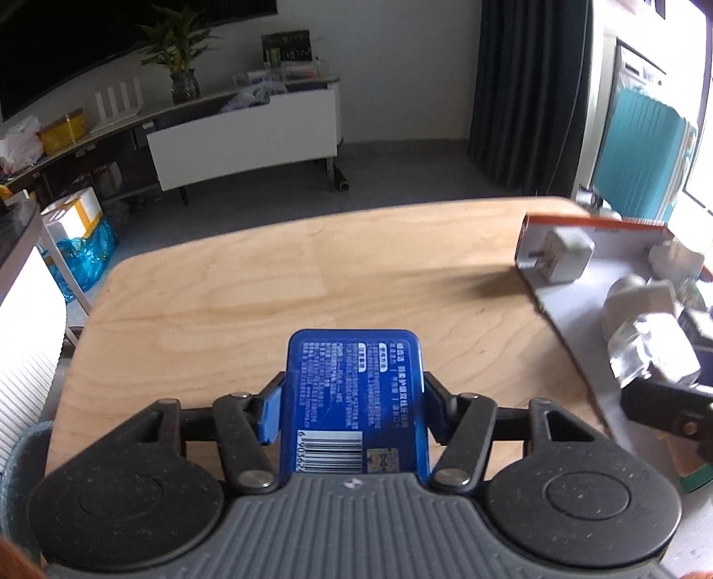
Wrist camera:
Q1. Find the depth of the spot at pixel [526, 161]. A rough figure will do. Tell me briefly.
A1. Its depth is about 109 centimeters.

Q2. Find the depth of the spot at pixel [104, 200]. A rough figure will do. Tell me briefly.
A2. Its depth is about 94 centimeters.

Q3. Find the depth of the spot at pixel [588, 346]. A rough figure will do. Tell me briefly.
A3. Its depth is about 20 centimeters.

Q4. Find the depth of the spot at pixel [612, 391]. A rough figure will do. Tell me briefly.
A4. Its depth is about 17 centimeters.

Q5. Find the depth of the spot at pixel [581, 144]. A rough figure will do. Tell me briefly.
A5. Its depth is about 91 centimeters.

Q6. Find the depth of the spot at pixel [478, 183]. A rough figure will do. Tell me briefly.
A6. Its depth is about 126 centimeters.

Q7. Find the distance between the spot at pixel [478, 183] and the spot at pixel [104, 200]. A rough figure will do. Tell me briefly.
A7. About 150 centimeters apart.

